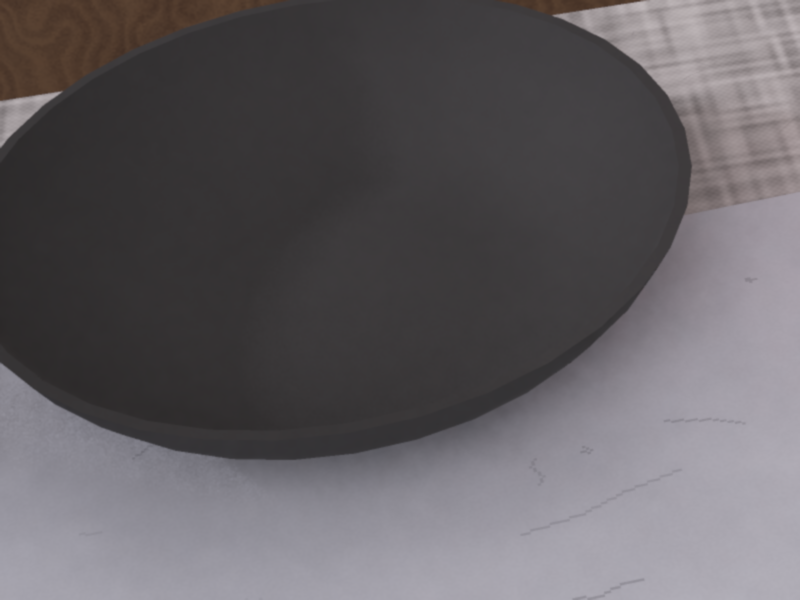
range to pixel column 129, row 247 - 0.584 m.
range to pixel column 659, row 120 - 0.553 m.
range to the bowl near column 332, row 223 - 0.589 m.
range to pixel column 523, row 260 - 0.567 m.
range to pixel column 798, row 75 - 0.621 m.
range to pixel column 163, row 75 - 0.606 m.
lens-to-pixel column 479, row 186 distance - 0.590 m.
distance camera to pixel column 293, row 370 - 0.546 m.
